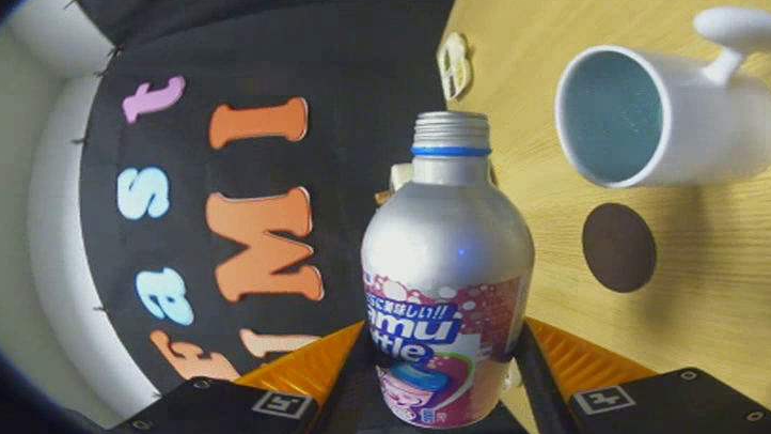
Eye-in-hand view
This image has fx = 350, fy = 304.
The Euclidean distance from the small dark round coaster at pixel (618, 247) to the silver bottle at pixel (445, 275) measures 205 mm.
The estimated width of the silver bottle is 57 mm.
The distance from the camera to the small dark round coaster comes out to 246 mm.
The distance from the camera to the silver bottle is 101 mm.
